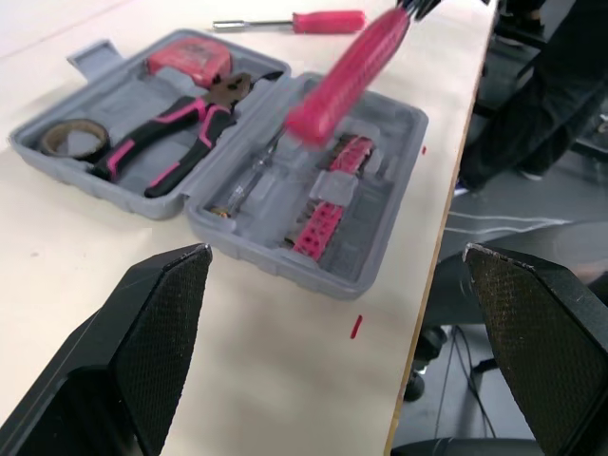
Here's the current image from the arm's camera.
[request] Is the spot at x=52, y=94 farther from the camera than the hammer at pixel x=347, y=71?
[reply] Yep
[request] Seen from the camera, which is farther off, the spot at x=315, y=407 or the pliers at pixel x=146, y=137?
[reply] The pliers at pixel x=146, y=137
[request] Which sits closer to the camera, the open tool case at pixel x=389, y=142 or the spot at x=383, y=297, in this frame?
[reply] The spot at x=383, y=297
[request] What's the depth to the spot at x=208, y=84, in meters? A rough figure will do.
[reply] 0.32 m
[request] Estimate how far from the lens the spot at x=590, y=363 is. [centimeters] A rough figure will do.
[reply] 6 cm
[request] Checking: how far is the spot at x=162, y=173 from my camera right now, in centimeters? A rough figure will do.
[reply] 25 cm
